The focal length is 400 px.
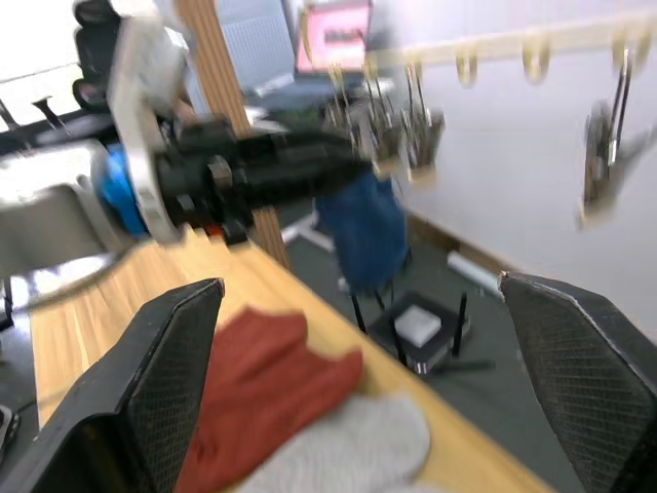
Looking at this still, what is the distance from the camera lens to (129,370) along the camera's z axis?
6.3 centimetres

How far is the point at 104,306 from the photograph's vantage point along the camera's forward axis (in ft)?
1.670

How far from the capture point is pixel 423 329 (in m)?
1.117

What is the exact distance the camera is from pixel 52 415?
0.059m

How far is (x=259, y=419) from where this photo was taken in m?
0.329

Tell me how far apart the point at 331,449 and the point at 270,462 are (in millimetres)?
46

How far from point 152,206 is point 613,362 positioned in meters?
0.191

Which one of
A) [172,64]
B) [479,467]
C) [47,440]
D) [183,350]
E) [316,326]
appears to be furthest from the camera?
[316,326]

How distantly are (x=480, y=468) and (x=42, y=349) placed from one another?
475 millimetres

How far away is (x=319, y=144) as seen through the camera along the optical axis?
0.712ft

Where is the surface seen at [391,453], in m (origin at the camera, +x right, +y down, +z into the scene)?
(0.046, 0.154, 0.294)

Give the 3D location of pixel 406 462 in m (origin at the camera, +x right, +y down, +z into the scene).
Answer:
(0.055, 0.157, 0.286)

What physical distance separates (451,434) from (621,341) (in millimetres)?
278

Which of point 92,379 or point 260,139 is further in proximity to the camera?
point 260,139

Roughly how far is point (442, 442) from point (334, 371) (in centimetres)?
10.6

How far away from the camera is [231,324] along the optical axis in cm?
42.9

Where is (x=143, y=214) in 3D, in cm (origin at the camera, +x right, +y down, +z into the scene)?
(-9.3, -1.5, 20.0)

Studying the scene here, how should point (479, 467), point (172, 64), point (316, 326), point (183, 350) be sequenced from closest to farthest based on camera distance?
1. point (183, 350)
2. point (172, 64)
3. point (479, 467)
4. point (316, 326)

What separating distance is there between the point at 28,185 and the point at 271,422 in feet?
0.802

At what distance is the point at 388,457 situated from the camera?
29.2cm

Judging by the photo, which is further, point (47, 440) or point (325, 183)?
point (325, 183)

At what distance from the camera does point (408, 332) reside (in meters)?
1.116

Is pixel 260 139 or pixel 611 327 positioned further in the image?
pixel 260 139
